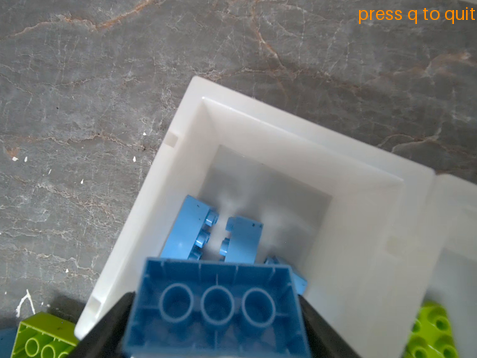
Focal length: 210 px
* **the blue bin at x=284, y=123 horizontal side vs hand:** right
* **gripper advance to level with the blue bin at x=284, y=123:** 4.2 cm
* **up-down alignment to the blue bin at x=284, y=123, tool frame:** up: 6.6 cm
